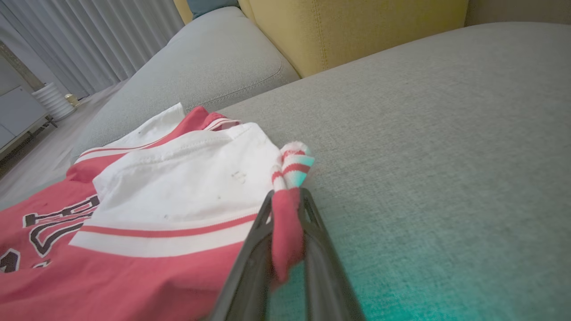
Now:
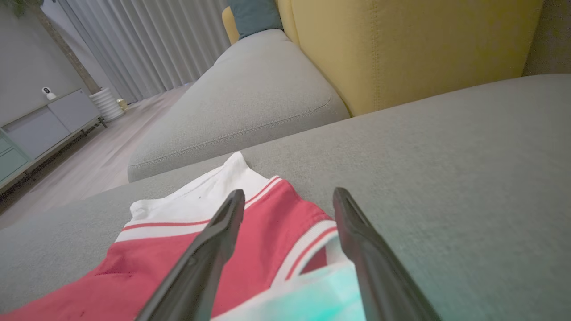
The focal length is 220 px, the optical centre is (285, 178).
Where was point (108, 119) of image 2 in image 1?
[57, 118]
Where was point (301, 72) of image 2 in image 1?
[252, 44]
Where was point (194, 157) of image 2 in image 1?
hidden
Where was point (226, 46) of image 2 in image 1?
[180, 27]
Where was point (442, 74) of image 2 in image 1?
[384, 32]
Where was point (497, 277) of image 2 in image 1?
[408, 200]
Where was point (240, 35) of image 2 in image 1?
[193, 15]
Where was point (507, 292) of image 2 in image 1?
[417, 213]
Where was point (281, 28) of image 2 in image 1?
[236, 5]
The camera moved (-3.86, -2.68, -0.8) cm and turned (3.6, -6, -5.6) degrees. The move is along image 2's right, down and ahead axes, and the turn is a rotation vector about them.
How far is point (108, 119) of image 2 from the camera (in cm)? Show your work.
Same point in image 1: (57, 118)
Lens distortion: too large to triangulate
Depth by eye ≈ 276.6 cm
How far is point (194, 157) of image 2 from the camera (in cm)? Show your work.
Same point in image 1: hidden, so can't triangulate
Depth by eye ≈ 48.8 cm
